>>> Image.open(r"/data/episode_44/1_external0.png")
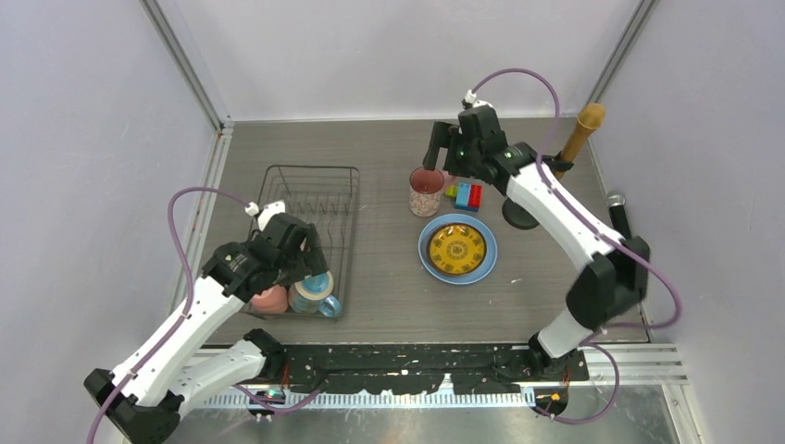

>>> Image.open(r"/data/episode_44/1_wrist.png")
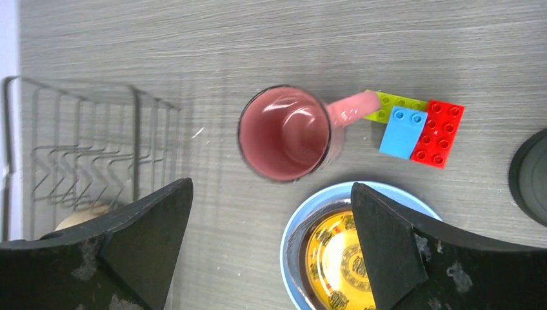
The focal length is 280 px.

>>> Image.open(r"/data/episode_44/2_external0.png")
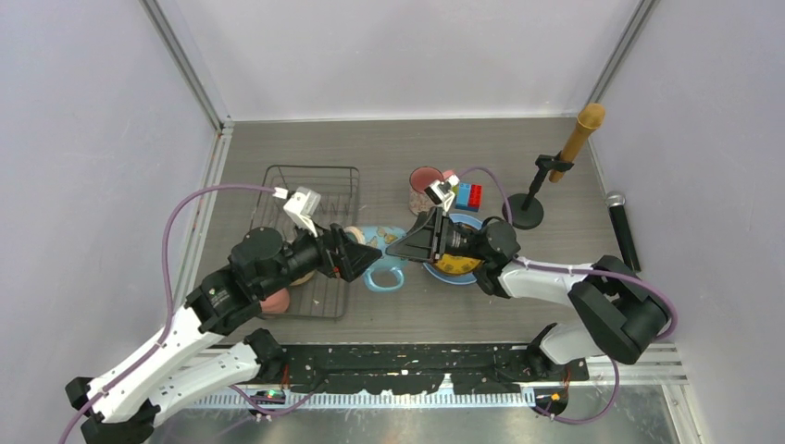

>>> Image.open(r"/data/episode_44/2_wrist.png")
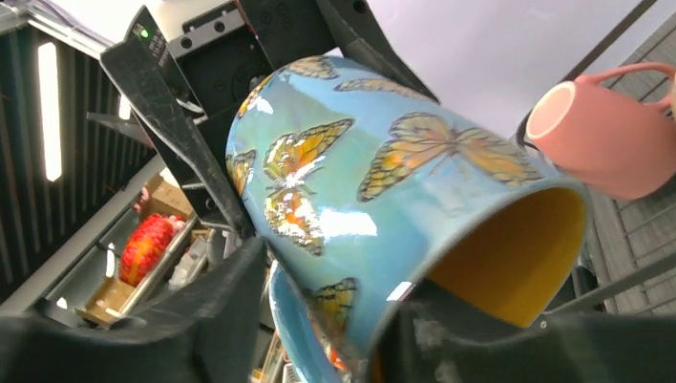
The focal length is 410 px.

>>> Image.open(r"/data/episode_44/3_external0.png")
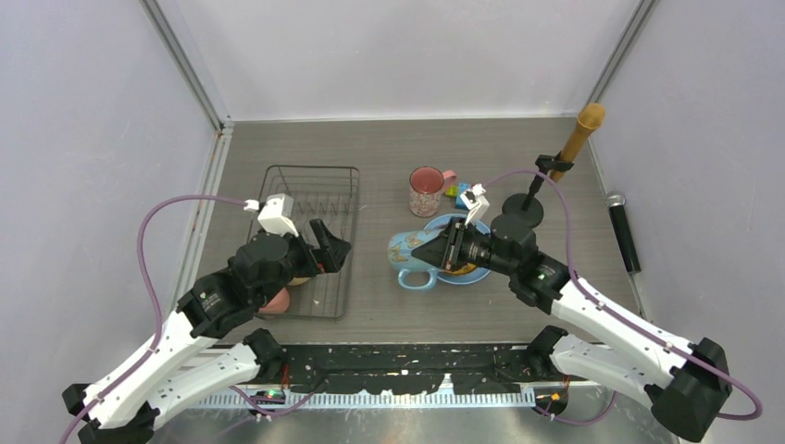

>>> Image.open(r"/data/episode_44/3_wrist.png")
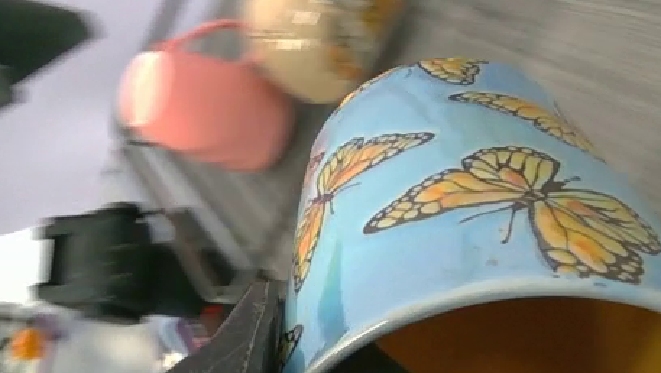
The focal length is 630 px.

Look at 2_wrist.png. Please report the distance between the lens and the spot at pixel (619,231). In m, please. Around 0.406 m
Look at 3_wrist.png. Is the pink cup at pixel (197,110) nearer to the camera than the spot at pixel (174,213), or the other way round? The pink cup at pixel (197,110)
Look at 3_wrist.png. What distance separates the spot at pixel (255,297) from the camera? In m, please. Around 0.133 m
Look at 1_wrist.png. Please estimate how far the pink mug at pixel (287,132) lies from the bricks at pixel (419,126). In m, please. Around 0.150 m
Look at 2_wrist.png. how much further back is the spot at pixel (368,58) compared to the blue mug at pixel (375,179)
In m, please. Around 0.092 m
